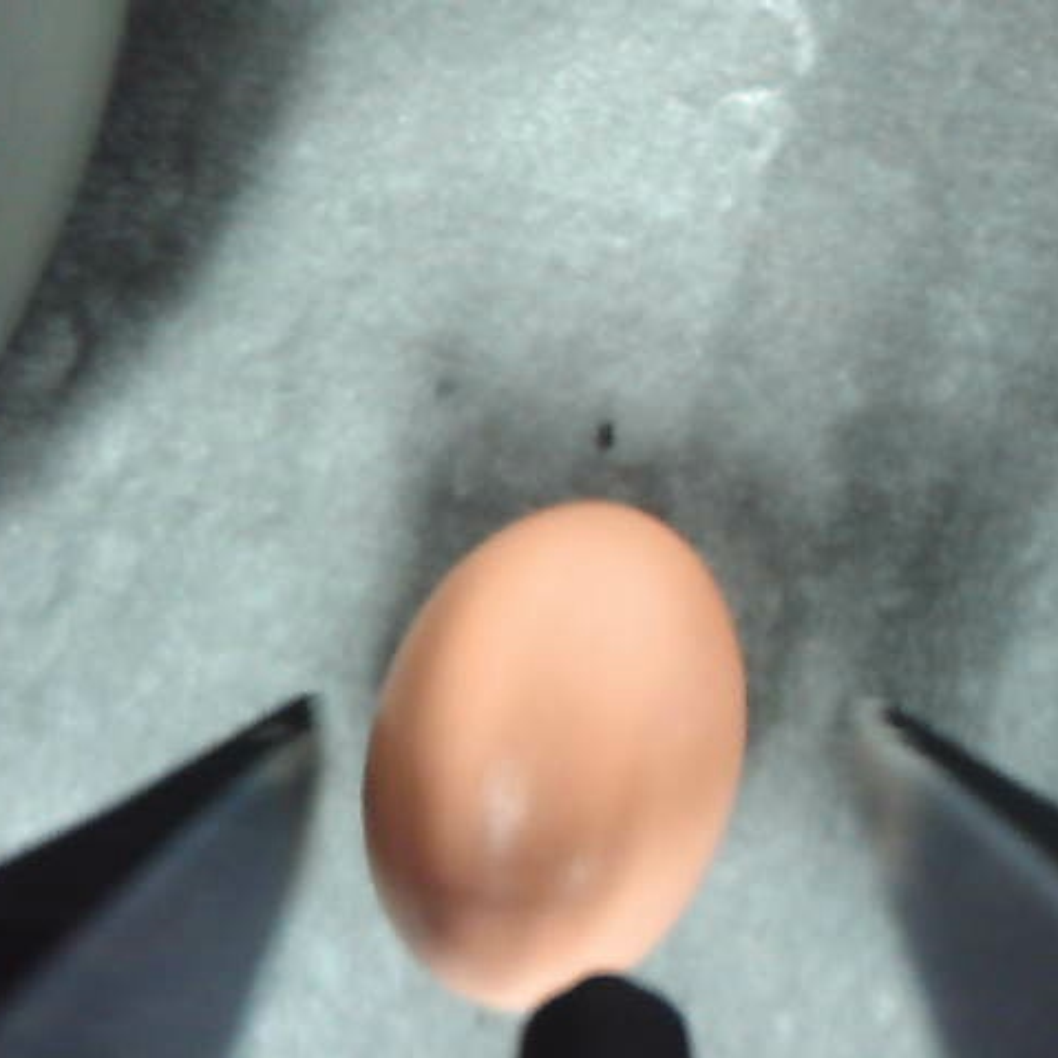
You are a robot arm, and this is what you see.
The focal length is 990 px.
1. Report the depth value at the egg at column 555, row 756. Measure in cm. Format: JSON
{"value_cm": 11}
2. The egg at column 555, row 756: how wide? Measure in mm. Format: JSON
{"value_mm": 43}
